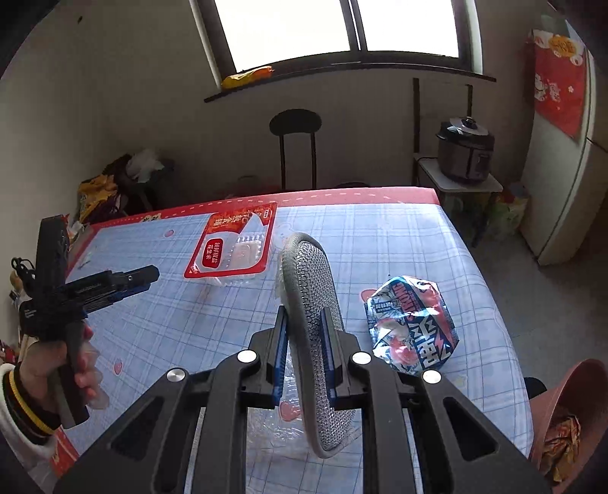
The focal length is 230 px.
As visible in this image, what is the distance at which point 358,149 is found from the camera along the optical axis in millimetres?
1151

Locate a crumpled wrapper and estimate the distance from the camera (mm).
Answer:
(412, 329), 211 mm

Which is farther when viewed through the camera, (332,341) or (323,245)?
(323,245)

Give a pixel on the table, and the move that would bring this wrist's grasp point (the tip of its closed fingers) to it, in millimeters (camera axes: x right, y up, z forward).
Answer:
[437,243], offset (193, 50, 170)

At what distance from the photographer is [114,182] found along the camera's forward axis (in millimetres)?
921

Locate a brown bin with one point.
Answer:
(566, 414)

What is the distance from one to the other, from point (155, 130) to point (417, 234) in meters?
1.426

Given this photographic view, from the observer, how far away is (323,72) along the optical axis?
84.3 centimetres

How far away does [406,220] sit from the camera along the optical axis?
1.143ft

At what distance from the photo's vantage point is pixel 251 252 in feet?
1.022

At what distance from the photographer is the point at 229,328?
0.935 feet

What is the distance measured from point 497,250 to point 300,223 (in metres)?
1.341

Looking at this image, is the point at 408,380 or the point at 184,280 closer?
the point at 408,380

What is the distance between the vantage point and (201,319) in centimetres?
30.3

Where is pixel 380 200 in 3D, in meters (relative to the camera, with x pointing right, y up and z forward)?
(0.138, 0.092, 0.394)

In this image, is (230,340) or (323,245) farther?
(323,245)

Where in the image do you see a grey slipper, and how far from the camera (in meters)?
(313, 323), 0.115 meters

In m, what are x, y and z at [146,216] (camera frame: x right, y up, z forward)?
(-0.471, 0.111, 0.585)

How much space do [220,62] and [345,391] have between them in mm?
1390

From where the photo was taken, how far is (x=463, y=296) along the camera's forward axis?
0.745 feet

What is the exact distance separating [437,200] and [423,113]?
94.2 centimetres
